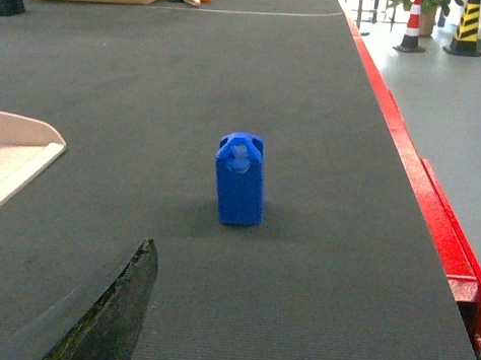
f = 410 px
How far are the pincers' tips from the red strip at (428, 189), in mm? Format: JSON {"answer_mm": 434}
